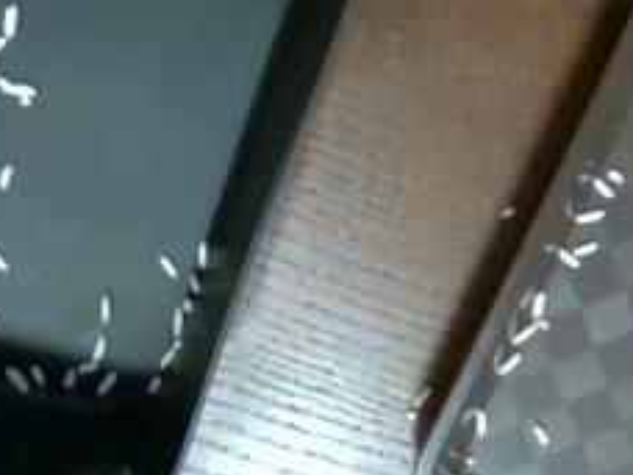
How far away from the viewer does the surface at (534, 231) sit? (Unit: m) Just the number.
0.214
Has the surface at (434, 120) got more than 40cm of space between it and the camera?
nope
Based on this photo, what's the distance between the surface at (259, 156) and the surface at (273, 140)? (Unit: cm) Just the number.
0.5
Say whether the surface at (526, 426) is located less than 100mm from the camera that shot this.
nope
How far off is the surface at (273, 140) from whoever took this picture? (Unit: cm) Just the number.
20.7
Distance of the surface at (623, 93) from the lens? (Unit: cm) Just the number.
20.3
